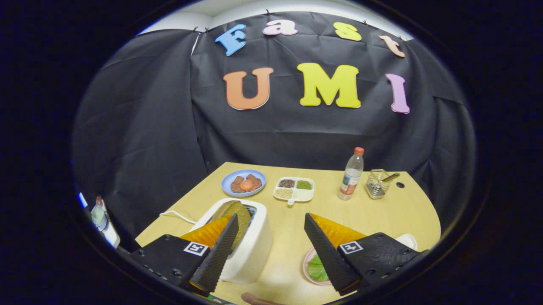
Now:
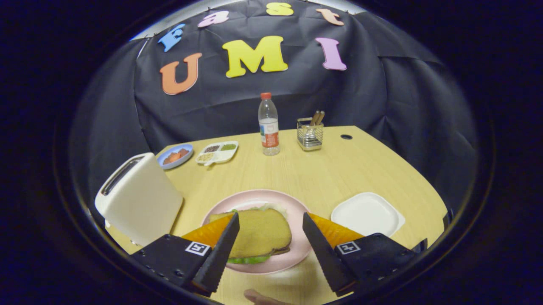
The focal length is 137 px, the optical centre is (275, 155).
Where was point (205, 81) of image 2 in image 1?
[276, 103]
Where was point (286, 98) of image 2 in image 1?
[356, 139]
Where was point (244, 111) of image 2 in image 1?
[314, 144]
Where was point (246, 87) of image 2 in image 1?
[318, 120]
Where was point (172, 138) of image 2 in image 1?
[230, 155]
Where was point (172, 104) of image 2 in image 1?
[237, 120]
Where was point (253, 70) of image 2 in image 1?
[328, 102]
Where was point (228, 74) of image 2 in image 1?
[302, 102]
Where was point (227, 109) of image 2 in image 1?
[298, 139]
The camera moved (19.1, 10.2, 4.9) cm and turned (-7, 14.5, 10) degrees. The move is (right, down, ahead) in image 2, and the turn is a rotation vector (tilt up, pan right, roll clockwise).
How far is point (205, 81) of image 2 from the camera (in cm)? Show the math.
Same point in image 1: (276, 103)
Lens distortion: too large to triangulate
Depth by eye: about 62.3 cm
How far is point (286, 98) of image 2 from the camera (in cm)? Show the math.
Same point in image 1: (356, 139)
Lens distortion: too large to triangulate
Depth by eye: about 74.5 cm
